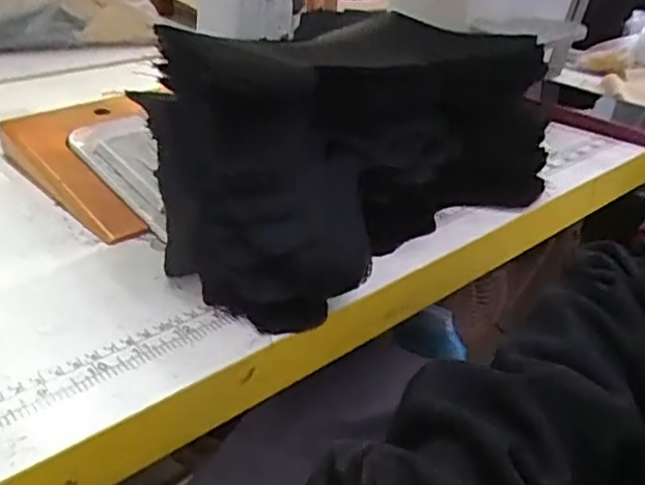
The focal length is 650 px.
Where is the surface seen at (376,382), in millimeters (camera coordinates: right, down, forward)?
(41, 106, 492)

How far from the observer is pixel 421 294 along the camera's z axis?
0.447 meters

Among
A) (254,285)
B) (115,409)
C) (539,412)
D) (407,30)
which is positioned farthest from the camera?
(407,30)

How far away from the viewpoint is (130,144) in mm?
506

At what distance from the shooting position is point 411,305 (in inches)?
17.55

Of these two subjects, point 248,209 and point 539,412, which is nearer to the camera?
point 539,412

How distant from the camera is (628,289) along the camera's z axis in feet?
1.029

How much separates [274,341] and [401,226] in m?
0.149

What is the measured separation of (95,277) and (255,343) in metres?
0.119

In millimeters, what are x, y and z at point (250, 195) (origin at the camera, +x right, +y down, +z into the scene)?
(-38, -24, 344)

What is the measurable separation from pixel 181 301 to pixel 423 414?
6.78 inches

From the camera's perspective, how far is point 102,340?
359 mm

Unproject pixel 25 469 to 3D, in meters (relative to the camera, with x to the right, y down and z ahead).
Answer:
(-0.131, 0.100, 0.288)

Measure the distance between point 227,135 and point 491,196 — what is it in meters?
0.253

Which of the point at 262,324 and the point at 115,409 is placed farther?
the point at 262,324

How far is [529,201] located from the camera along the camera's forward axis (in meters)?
0.521

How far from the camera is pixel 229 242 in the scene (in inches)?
13.76

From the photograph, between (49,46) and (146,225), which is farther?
(49,46)

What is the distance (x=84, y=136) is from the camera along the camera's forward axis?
52.6cm

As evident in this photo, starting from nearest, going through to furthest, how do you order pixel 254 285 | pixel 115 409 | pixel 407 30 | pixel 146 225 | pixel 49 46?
pixel 115 409
pixel 254 285
pixel 146 225
pixel 407 30
pixel 49 46

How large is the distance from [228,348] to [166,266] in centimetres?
8.4

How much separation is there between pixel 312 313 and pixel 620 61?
630 mm

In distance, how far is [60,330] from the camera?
0.365 metres
